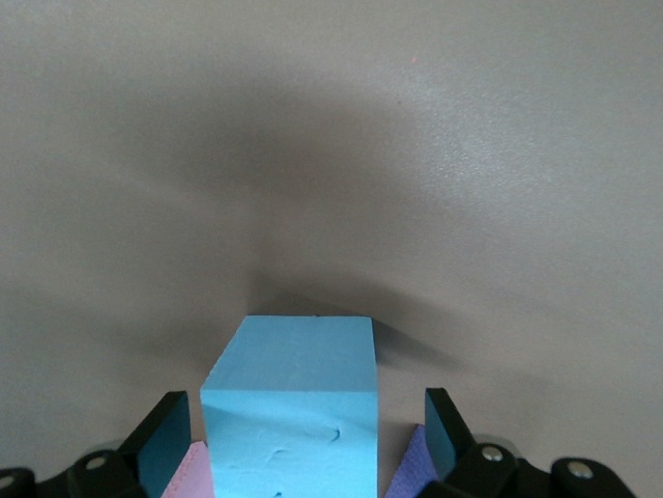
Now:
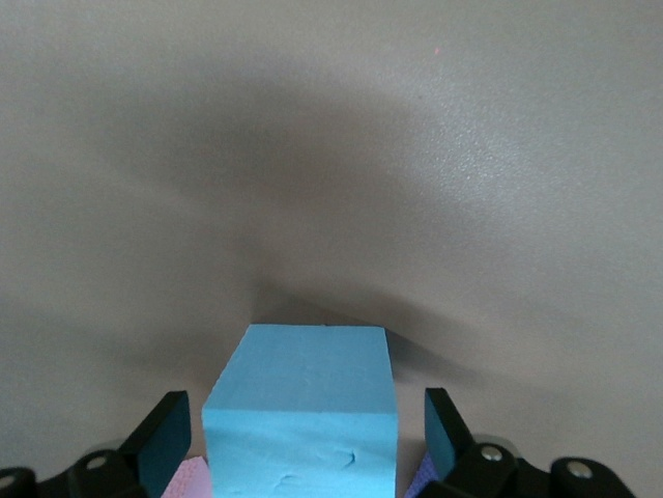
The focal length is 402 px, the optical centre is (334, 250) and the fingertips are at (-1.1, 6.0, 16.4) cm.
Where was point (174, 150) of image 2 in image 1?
[173, 154]
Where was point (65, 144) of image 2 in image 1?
[72, 150]
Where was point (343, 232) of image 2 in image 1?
[331, 228]
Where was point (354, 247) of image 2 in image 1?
[341, 242]
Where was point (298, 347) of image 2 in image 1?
[290, 335]
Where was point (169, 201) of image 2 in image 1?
[169, 202]
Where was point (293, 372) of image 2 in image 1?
[284, 357]
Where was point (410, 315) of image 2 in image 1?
[395, 306]
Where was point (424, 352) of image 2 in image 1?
[409, 340]
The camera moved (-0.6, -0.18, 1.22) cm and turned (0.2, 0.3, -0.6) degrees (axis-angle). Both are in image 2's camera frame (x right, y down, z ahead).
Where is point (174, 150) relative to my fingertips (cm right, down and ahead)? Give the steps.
In image 1: (173, 154)
Lens distortion: small
With the camera's turn undone = (173, 154) rotated by (-0.2, -0.3, 0.6) degrees = (172, 154)
Disparity in y = 154 − 150 = 4 px, too small to triangulate
Depth ≈ 15.9 cm
Right of the camera = (x − centre x) × depth ÷ focal length = (174 − 334) × 15.9 ÷ 402 = -6.3 cm
Down from the camera = (y − centre y) × depth ÷ focal length = (150 − 250) × 15.9 ÷ 402 = -4.0 cm
Offset = (right, down, depth) − fingertips = (-6.3, -4.0, 15.9) − (-1.1, 6.0, 16.4) = (-5.2, -10.0, -0.5) cm
Is that point where the fingertips would close? no
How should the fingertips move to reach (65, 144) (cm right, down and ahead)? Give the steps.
In image 1: (72, 150)
Lens distortion: small
With the camera's turn undone = (72, 150) rotated by (-0.2, -0.3, 0.6) degrees = (70, 148)
Disparity in x = 70 − 65 = 5 px, too small to triangulate
Depth ≈ 16.0 cm
Right of the camera = (x − centre x) × depth ÷ focal length = (65 − 334) × 16.0 ÷ 402 = -10.7 cm
Down from the camera = (y − centre y) × depth ÷ focal length = (144 − 250) × 16.0 ÷ 402 = -4.2 cm
Offset = (right, down, depth) − fingertips = (-10.7, -4.2, 16.0) − (-1.1, 6.0, 16.4) = (-9.6, -10.2, -0.4) cm
Is that point where the fingertips would close? no
